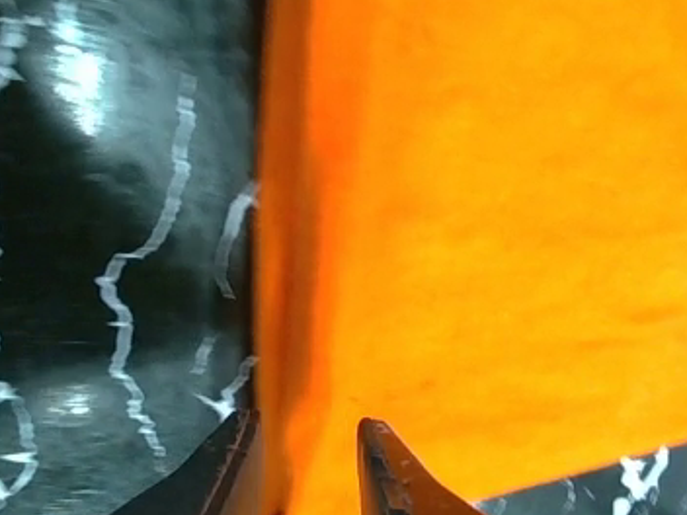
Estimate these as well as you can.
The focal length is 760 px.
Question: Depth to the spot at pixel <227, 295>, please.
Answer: 162 mm

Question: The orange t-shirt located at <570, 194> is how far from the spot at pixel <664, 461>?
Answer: 141 mm

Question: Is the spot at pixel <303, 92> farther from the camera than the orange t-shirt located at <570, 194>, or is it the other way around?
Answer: the orange t-shirt located at <570, 194>

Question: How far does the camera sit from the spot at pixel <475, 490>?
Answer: 208 mm

